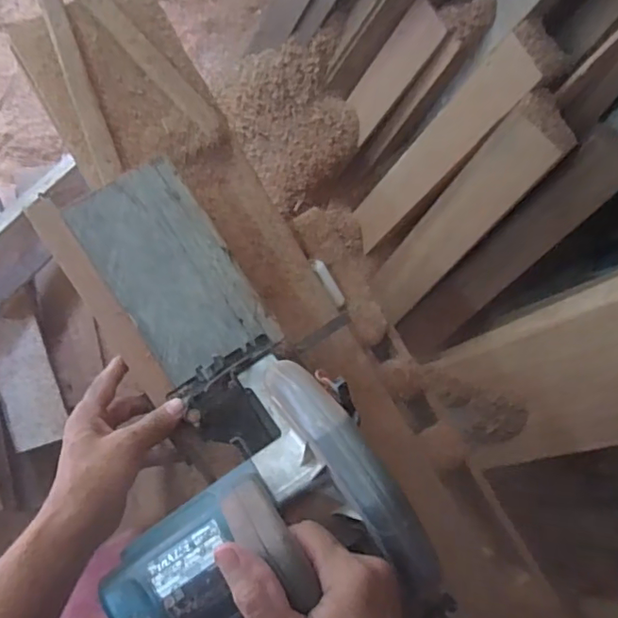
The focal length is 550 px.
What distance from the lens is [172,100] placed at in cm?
60.7

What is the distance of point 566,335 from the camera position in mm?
906

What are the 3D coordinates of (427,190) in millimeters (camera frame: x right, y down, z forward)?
(205, -196, 993)

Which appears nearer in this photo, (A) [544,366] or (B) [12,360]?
(A) [544,366]

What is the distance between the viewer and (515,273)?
3.312ft

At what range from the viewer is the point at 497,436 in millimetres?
1005

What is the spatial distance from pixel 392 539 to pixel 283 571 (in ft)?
0.261

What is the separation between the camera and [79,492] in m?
0.393

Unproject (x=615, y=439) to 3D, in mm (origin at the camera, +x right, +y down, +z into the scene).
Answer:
(483, 211, 858)

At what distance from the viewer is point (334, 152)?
43.78 inches

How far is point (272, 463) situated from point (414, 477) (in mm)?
251

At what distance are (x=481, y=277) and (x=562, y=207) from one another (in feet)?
0.587

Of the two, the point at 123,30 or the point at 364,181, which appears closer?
the point at 123,30

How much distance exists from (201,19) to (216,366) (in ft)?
3.815

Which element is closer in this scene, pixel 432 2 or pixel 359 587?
pixel 359 587

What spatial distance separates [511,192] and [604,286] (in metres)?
0.227

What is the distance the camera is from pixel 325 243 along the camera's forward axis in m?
0.648

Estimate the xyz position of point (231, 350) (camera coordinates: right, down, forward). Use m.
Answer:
(-0.071, 0.042, 0.508)

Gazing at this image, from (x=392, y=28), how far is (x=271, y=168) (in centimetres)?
35.0

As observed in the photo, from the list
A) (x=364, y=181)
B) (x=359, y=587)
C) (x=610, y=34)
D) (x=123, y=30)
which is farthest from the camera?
(x=364, y=181)

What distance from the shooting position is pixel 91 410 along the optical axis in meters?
0.448

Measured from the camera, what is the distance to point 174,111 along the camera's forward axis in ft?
1.993

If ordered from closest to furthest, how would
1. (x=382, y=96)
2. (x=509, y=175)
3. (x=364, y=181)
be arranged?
1. (x=509, y=175)
2. (x=382, y=96)
3. (x=364, y=181)
